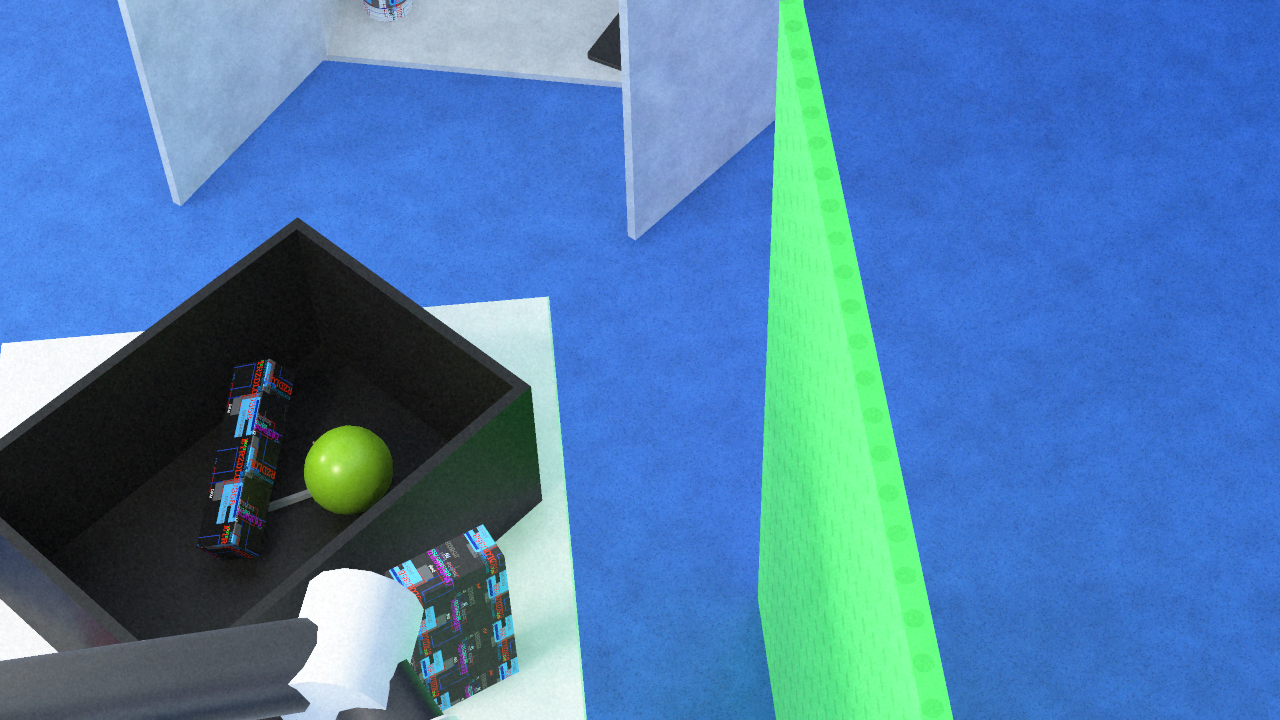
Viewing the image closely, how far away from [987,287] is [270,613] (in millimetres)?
1464

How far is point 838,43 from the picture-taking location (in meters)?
3.26

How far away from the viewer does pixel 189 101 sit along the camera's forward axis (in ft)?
9.83

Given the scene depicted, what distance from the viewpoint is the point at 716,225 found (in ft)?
9.97

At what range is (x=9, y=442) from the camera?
1.85 m

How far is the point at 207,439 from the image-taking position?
2058 millimetres

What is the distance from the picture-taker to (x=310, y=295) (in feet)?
6.79

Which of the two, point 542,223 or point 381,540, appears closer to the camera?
point 381,540

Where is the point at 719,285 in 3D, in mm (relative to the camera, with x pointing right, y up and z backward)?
(108, 101, -2969)

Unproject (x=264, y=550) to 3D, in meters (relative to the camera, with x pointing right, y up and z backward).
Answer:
(-0.341, -0.173, -1.977)

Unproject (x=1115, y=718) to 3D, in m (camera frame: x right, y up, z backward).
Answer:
(0.553, -0.417, -2.537)

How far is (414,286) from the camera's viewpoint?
117.32 inches

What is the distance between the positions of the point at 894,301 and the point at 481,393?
1.13 meters

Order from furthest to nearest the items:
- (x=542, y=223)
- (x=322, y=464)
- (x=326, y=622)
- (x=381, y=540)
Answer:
(x=542, y=223) → (x=322, y=464) → (x=381, y=540) → (x=326, y=622)

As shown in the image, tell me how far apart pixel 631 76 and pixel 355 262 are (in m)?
0.89

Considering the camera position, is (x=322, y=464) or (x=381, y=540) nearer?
(x=381, y=540)

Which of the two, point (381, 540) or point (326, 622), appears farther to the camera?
point (381, 540)

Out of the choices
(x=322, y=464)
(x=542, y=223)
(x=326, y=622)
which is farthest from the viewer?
(x=542, y=223)

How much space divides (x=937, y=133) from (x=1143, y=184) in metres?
0.30

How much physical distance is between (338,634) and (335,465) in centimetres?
56.2

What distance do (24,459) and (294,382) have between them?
304 mm

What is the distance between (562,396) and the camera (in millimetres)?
2854

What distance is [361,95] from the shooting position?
3.22 metres
